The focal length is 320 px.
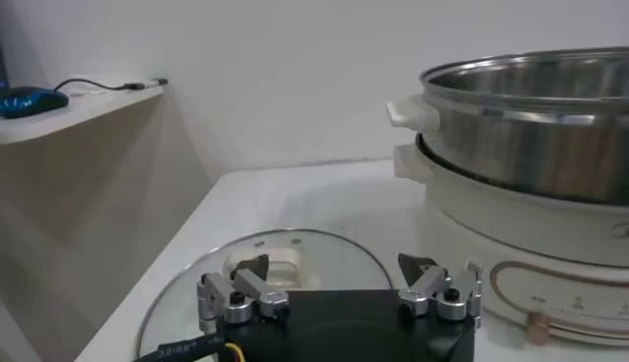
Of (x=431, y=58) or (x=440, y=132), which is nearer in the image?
(x=440, y=132)

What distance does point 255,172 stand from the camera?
731mm

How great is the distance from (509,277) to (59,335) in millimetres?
1346

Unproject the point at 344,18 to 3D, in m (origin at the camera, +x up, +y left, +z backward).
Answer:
(0.311, -0.050, -0.605)

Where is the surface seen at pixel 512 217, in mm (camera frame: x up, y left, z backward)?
(-28, -161, -265)

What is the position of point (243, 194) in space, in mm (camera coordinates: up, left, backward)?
(-20, 148, -643)

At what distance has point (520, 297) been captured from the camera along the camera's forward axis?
0.284 meters

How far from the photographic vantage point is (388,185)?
60.4cm

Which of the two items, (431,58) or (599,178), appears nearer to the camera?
(599,178)

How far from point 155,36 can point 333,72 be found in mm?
364

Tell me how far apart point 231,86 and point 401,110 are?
455 millimetres

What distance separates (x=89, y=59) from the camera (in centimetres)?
67.1

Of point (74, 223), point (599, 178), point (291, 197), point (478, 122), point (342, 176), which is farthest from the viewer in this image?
point (74, 223)

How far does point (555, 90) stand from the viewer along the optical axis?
1.378 feet

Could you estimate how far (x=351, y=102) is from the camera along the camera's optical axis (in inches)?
26.50

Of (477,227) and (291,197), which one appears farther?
(291,197)

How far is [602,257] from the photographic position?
0.791 feet

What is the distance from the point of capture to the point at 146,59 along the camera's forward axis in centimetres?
66.3

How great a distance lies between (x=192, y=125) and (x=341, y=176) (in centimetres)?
35.1

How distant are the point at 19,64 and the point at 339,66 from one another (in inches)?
26.93

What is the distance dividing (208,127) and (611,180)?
678 mm

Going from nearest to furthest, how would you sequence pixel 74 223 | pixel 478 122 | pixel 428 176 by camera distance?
1. pixel 478 122
2. pixel 428 176
3. pixel 74 223

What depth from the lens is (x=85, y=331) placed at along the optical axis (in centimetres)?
103.9
